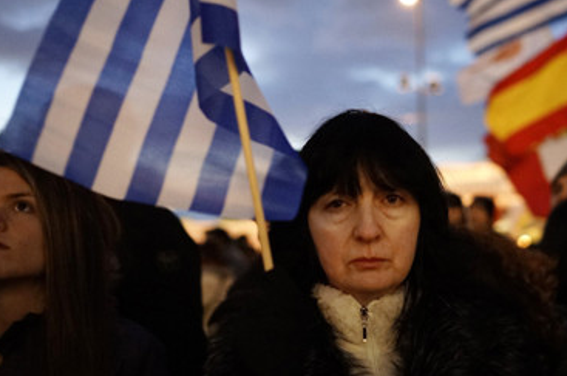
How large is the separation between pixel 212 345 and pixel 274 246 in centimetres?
54

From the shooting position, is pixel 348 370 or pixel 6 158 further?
pixel 6 158

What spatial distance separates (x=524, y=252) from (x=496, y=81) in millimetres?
8582

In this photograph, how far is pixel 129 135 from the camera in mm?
3062

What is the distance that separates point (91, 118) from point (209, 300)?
389cm

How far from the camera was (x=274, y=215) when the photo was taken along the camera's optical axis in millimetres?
2882

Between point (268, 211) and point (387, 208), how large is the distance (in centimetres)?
45

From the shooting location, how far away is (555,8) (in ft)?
33.2

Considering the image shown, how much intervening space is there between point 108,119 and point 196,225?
29235 mm

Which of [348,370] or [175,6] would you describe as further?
[175,6]

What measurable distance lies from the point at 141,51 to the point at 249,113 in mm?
483

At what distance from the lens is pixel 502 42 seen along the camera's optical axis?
10.9 m

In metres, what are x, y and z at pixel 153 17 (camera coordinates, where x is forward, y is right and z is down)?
(3.15, -0.50, -0.65)

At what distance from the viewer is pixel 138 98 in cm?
310

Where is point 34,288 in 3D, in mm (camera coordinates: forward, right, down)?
(2934, -865, 349)

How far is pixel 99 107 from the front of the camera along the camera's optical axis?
3.01 meters

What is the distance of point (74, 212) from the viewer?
296 cm

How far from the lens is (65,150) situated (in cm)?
289

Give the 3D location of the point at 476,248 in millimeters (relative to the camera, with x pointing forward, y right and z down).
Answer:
(2871, 688, 215)

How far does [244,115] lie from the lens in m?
2.94
